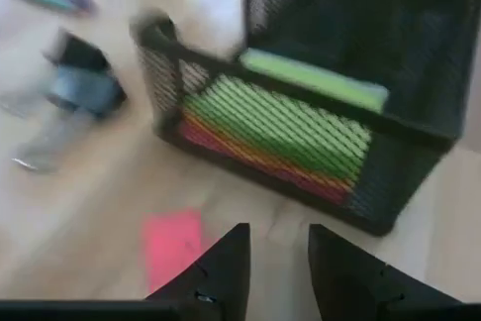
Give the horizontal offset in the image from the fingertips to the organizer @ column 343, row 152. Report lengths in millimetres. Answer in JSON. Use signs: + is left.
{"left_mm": -21}
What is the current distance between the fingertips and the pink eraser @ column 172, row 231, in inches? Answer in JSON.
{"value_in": 1.6}
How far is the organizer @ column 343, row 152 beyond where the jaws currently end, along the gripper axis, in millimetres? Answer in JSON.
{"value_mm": 7}
